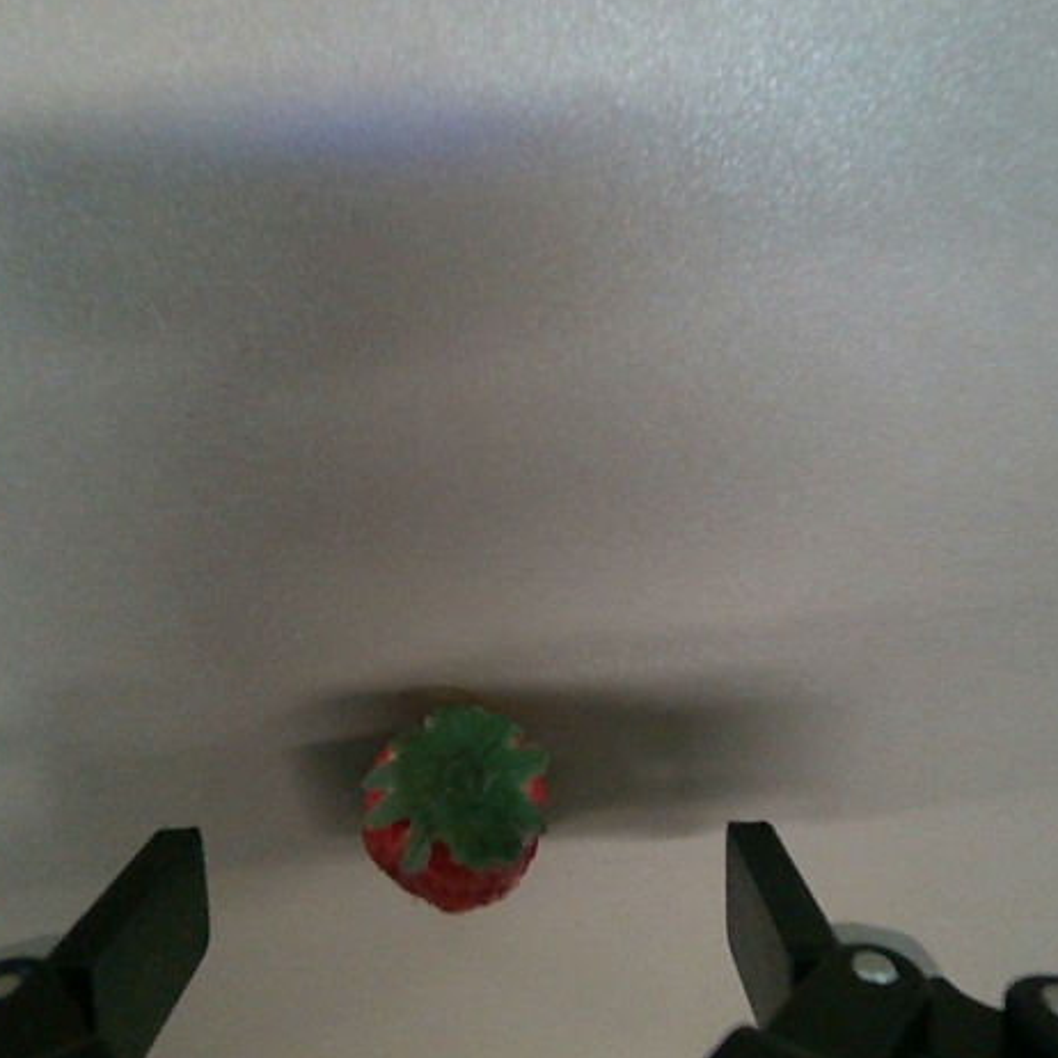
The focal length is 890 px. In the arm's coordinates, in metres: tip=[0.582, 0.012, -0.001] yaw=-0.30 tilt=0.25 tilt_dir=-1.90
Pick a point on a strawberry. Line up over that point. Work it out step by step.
Strawberry: at (456, 788)
Spot straight below the gripper: (467, 839)
Offset right in the picture ≈ 0.000 m
Offset up in the picture ≈ 0.023 m
Picture right, in the arm's axes = (cos(yaw), sin(yaw)) = (cos(-0.30), sin(-0.30)) = (0.955, -0.296)
Picture up, in the arm's axes = (-sin(yaw), cos(yaw)) = (0.296, 0.955)
Move = offset right · picture right + offset up · picture up = 0.000 · (0.955, -0.296) + 0.023 · (0.296, 0.955) = (0.007, 0.022) m
New position = tip + move = (0.582, 0.012) + (0.007, 0.022) = (0.589, 0.034) m
Length of the move = √(0.007² + 0.022²) = 0.023 m
Lined up before the move (within 0.02 m)? 0.023 ≥ 0.02, so no
